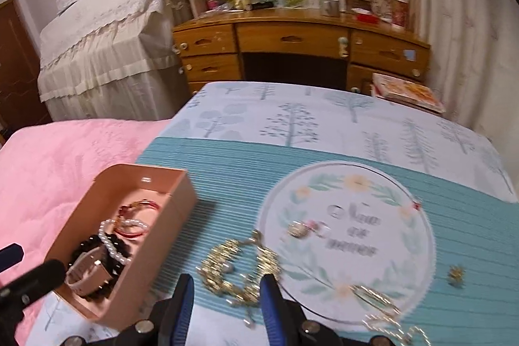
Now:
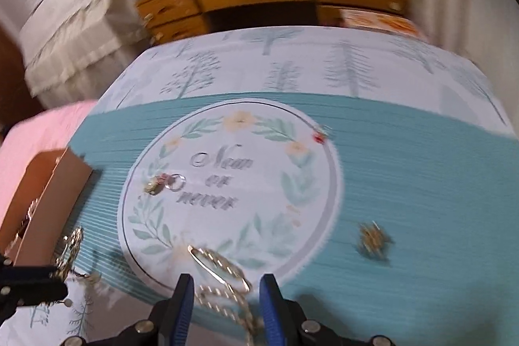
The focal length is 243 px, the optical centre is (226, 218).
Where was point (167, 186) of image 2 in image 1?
[313, 232]
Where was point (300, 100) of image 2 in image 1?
[395, 172]
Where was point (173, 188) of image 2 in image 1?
[320, 235]
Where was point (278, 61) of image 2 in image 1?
[367, 132]
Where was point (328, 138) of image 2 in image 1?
[420, 206]
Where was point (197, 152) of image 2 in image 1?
[330, 204]
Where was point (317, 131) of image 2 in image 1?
[412, 200]
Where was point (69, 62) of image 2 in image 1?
[90, 75]
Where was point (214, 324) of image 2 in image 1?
hidden
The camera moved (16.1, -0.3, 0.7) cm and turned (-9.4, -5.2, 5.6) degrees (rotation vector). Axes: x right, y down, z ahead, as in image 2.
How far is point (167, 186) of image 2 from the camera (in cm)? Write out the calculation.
Match in image 1: (313, 232)
Lens distortion: small
Without the rotation = (313, 232) rotated by (9.4, 5.2, -5.6) degrees = (339, 182)
Shift in x = 339 − 167 = 172 px
Pixels from centre = 339 − 226 = 113 px
Depth = (focal length × move right − pixels from centre × move ahead) / shift = (243 × 16.1 − 113 × 0.7) / 172 = (3912.3 − 79.1) / 172 = 3833.2 / 172 = 22.3 cm
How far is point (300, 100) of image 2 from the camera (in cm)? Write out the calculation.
Match in image 1: (395, 172)
Lens distortion: too large to triangulate
Depth by eye ≈ 21.4 cm
